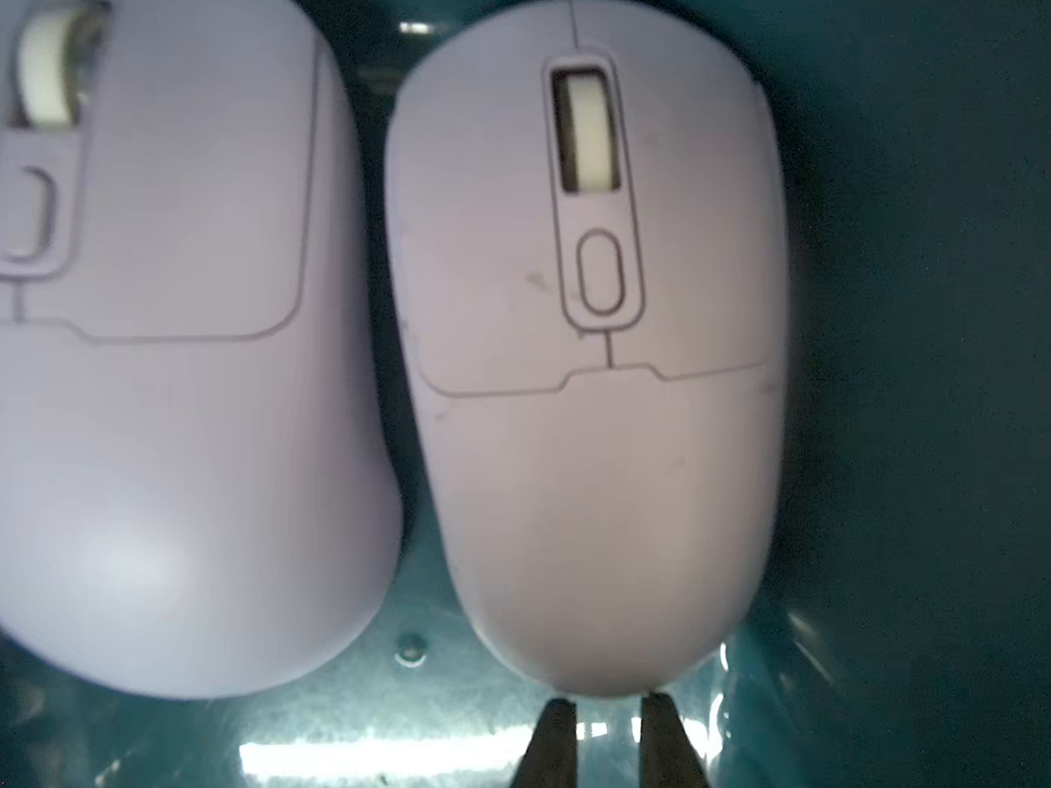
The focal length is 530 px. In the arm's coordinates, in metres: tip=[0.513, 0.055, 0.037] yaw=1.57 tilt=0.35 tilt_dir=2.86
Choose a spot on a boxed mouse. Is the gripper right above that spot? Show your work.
Boxed mouse: pixel (588, 413)
Going straight down, the gripper lands at: (599, 660)
Error right in the picture ≈ -0.005 m
Error up in the picture ≈ 0.054 m
Picture right, in the arm's axes = (cos(yaw), sin(yaw)) = (cos(1.57), sin(1.57)) = (0.001, 1.000)
Picture up, in the arm's axes = (-sin(yaw), cos(yaw)) = (-1.000, 0.001)
Move = error right * picture right + error up * picture up = -0.005 * (0.001, 1.000) + 0.054 * (-1.000, 0.001) = (-0.054, -0.005) m
New position = tip + move = (0.513, 0.055) + (-0.054, -0.005) = (0.459, 0.050) m
Distance to move = sqrt((-0.054)^2 + (-0.005)^2) = 0.054 m
Lined up (within 0.02 m)? 0.054 >= 0.02, so no
